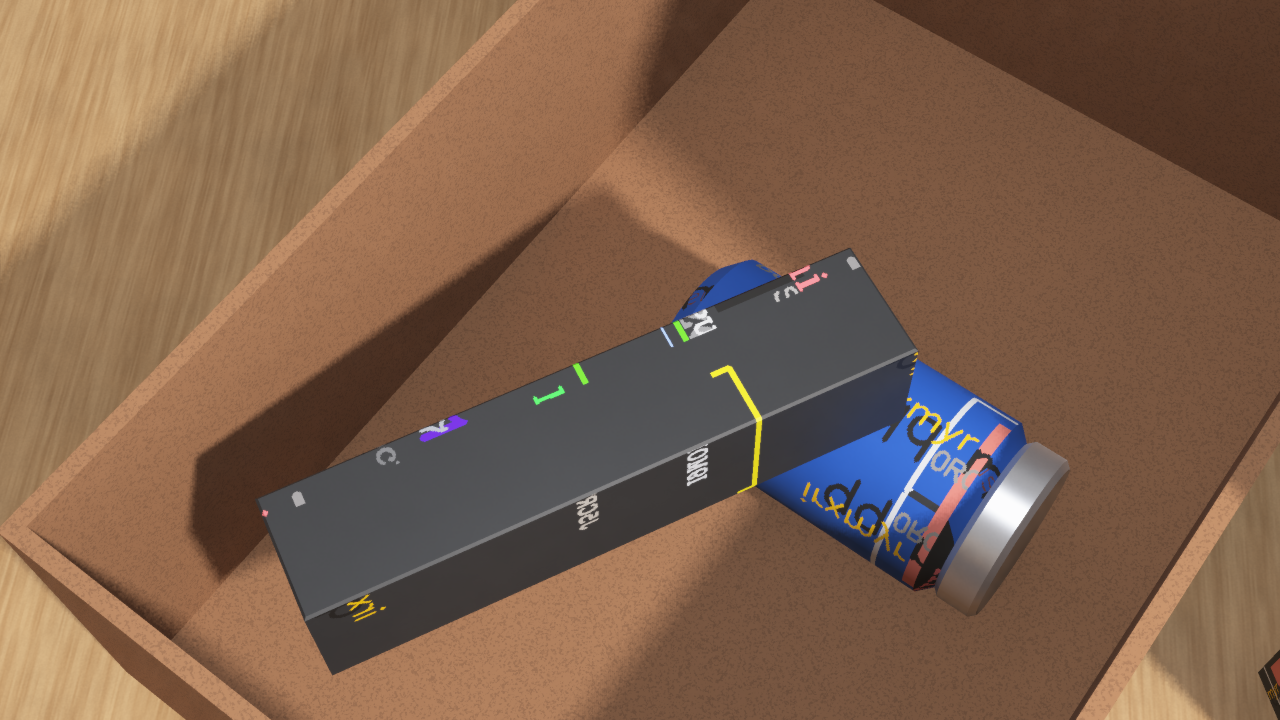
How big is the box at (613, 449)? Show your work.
Physical size ≈ 18.4 cm
Endpoints: (291, 588), (901, 326)
Apparent size = √((901 − 291)² + (588 − 326)²) = 664 px
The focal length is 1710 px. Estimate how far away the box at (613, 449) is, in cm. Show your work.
Depth = focal length × physical size / apparent size = 1710 × 18.4 / 664 = 47.4 cm
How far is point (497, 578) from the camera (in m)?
0.48
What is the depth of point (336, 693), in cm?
55.0
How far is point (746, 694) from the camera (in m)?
0.55
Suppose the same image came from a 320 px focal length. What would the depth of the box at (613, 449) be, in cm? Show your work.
Depth = focal length × physical size / apparent size = 320 × 18.4 / 664 = 8.9 cm
